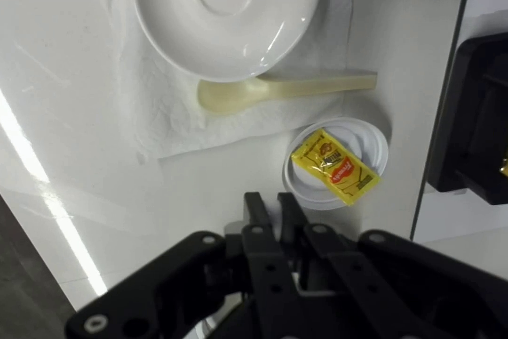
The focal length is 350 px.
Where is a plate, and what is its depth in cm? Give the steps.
Location: (224, 38)
Endpoints: (149, 40), (298, 40)
Span in the image = 298 − 149 = 149 px
Real span ≈ 10.0 cm
Depth = focal length × real span ÷ span in the image = 350 × 10.0 ÷ 149 = 23.5 cm
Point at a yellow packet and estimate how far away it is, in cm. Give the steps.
Location: (321, 156)
Endpoints: (323, 181), (348, 151)
Span in the image = √((348 − 323)² + (181 − 151)²) = 39 px
Real span ≈ 3.4 cm
Depth = focal length × real span ÷ span in the image = 350 × 3.4 ÷ 39 = 30.5 cm
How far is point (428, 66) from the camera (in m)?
0.274
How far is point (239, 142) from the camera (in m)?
0.292
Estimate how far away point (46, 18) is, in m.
0.228
